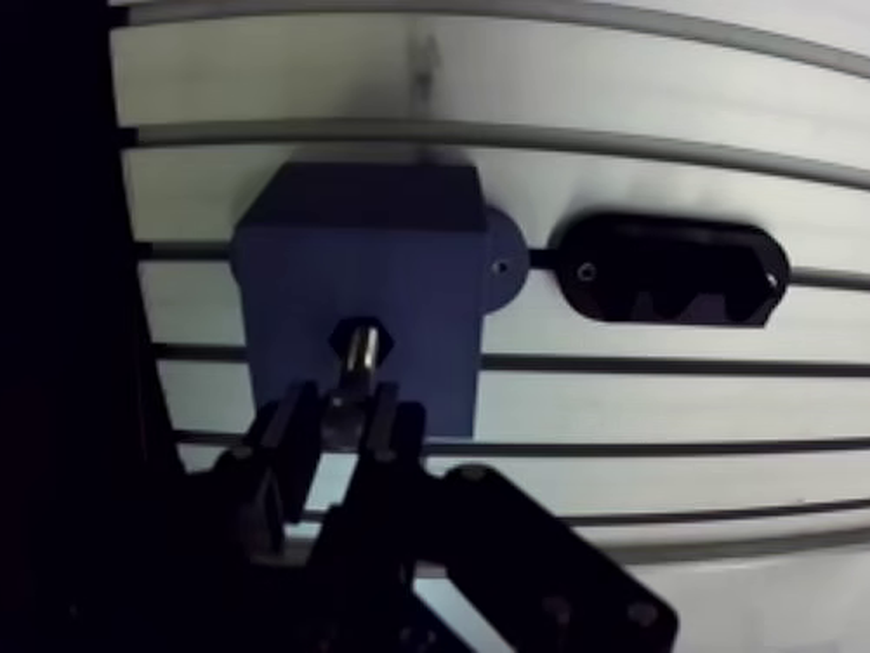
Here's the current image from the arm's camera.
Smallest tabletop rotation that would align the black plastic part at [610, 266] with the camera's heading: 79 degrees
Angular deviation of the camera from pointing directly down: 29 degrees
